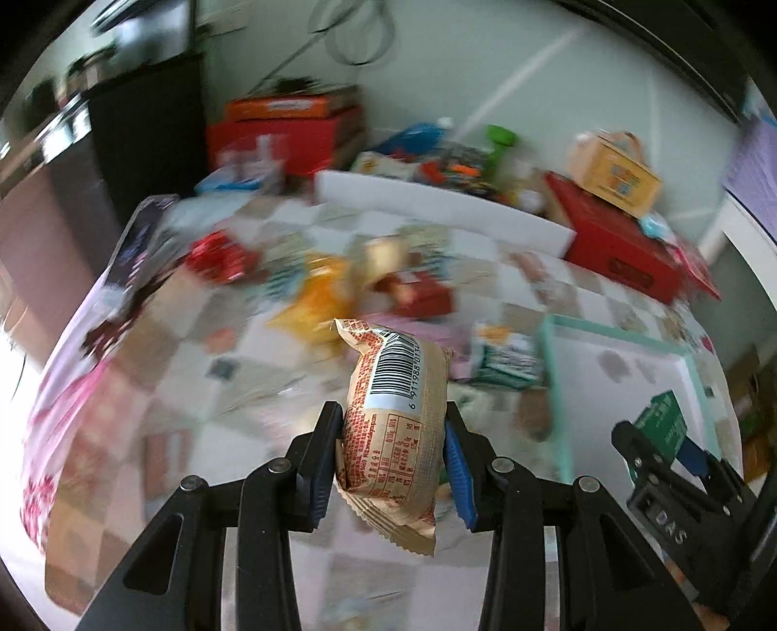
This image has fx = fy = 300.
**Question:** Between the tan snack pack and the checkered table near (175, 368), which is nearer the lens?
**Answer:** the tan snack pack

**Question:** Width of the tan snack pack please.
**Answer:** 1.5 inches

